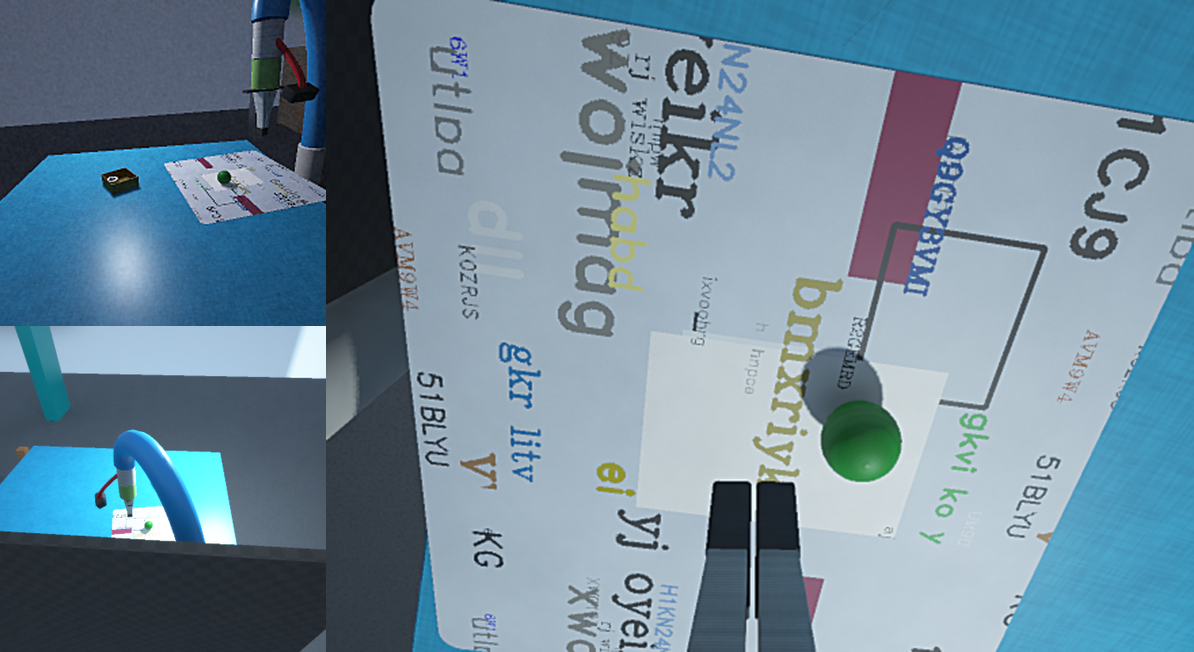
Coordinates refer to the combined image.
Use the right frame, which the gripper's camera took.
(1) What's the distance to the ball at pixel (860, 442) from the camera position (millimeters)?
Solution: Looks like 262 mm.
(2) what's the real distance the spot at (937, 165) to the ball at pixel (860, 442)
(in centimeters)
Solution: My estimate is 12.7 cm.
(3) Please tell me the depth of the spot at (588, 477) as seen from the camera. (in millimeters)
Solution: The depth is 316 mm.
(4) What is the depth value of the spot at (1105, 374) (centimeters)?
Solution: Maybe 28.8 cm.
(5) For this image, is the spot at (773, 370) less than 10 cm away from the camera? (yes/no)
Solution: No
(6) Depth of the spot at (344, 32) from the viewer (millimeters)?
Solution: Looks like 574 mm.
